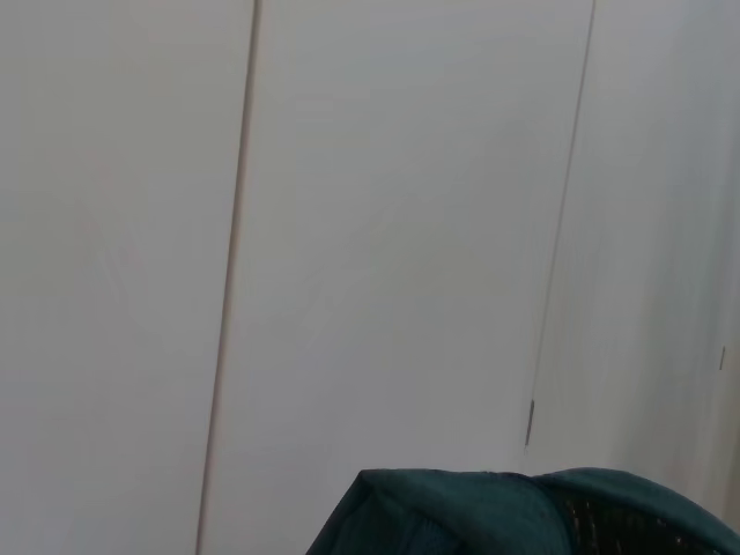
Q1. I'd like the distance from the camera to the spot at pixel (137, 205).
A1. ~296 mm.

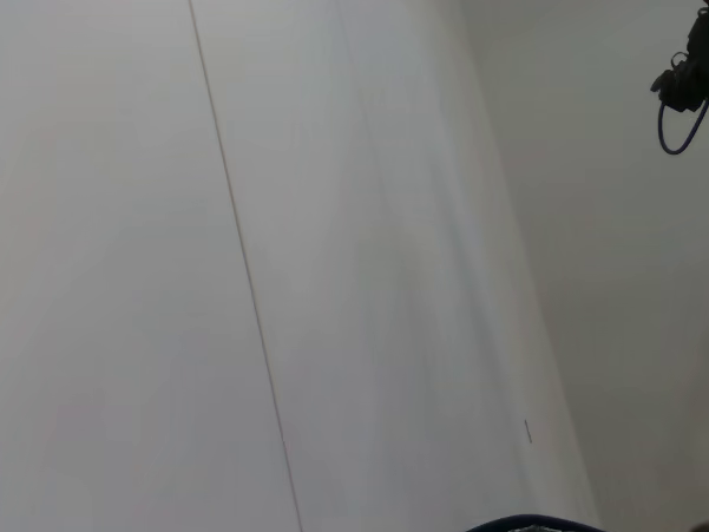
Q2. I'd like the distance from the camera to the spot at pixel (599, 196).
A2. ~1644 mm.

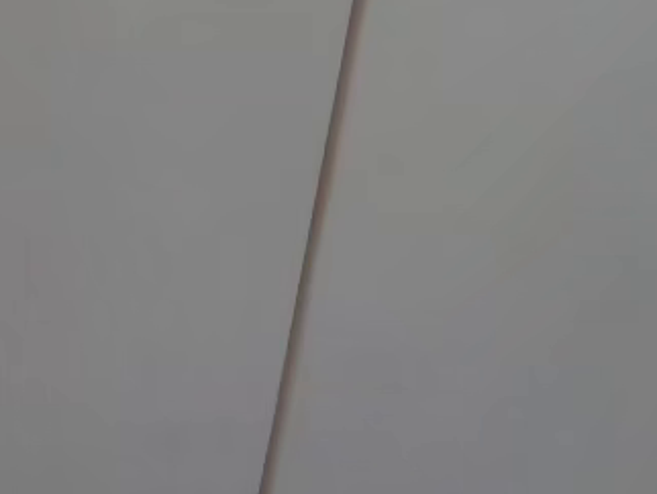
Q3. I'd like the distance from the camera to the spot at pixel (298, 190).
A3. ~351 mm.

